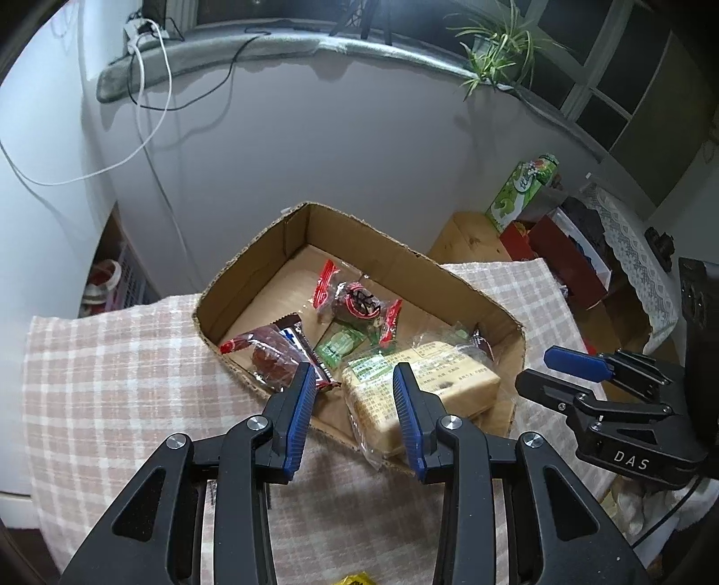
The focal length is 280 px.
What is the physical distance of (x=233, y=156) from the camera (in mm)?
487

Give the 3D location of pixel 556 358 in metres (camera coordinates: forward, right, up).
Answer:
(0.168, 0.155, -0.045)

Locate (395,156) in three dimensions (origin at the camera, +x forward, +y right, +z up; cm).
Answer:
(59.7, 9.9, 34.2)

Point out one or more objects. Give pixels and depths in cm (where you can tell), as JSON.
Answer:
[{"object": "green carton", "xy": [521, 189], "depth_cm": 69.2}, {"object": "spider plant", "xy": [499, 50]}]

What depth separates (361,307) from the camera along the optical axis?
243mm

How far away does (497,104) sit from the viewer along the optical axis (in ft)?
1.60

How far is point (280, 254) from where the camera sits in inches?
10.76

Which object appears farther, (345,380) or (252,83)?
(252,83)

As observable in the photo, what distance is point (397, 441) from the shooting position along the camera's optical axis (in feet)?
0.51

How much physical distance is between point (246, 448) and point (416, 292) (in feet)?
0.79

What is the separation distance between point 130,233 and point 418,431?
796 millimetres

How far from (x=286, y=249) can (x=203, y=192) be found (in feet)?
1.41

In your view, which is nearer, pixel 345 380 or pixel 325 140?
pixel 345 380

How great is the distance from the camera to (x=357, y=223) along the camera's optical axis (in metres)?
0.26

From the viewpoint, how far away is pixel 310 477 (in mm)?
192

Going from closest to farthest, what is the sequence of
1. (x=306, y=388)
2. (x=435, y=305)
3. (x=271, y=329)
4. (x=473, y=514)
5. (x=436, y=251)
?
(x=473, y=514) < (x=306, y=388) < (x=271, y=329) < (x=435, y=305) < (x=436, y=251)

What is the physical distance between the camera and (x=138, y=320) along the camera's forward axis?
0.22 metres

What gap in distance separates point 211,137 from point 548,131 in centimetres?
89.6
